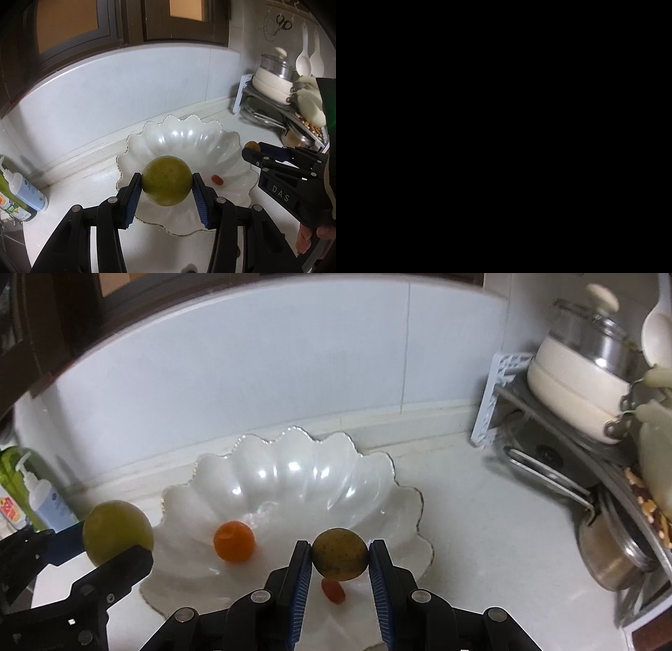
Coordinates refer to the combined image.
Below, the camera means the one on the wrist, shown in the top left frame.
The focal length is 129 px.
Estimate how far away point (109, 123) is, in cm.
29.1
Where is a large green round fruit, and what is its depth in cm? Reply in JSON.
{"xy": [166, 181], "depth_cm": 9.4}
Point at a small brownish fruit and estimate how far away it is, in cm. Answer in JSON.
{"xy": [252, 145], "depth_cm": 15.3}
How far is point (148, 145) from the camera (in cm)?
31.4
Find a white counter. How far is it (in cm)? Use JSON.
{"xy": [84, 184], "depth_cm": 27.1}
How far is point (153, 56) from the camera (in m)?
0.241
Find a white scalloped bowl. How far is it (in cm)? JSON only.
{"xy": [189, 133], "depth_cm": 33.9}
